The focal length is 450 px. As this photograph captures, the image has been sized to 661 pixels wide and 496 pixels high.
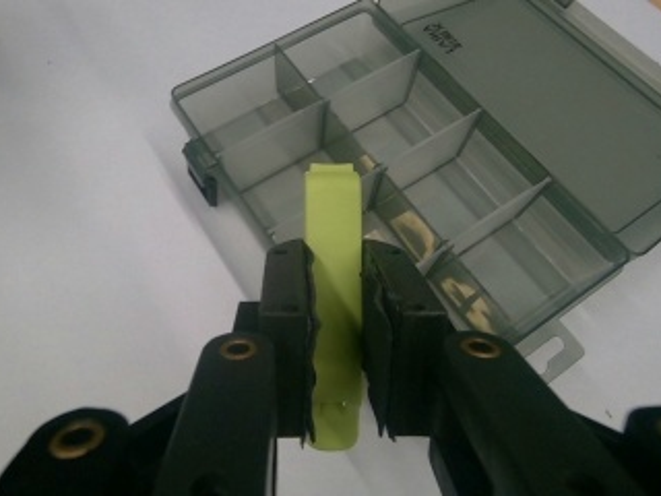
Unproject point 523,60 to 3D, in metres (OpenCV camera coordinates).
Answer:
(0.124, -0.120, 0.298)

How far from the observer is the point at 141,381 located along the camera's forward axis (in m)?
0.211

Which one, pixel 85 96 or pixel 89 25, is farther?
pixel 89 25

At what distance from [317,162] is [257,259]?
69 mm

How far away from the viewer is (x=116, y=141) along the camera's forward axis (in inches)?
10.34

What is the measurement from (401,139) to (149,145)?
0.152 m

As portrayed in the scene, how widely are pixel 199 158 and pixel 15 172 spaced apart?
0.123m

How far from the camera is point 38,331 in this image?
21.6cm

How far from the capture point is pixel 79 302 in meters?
0.223

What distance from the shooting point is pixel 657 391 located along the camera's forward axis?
228 mm

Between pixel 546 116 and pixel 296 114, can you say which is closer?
pixel 296 114

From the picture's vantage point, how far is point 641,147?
10.93 inches

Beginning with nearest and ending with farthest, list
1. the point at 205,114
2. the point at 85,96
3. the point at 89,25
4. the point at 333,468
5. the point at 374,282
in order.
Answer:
the point at 374,282 → the point at 333,468 → the point at 205,114 → the point at 85,96 → the point at 89,25

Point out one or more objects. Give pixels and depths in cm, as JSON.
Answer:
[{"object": "box", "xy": [434, 156], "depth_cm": 24.7}, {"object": "flat yellow-green strip", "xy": [333, 300], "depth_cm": 9.1}]

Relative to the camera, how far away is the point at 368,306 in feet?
0.281

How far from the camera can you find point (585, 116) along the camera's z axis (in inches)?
11.16

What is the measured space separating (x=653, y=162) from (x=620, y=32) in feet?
0.363

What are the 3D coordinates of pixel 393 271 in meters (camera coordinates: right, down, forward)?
(0.011, 0.004, 0.084)
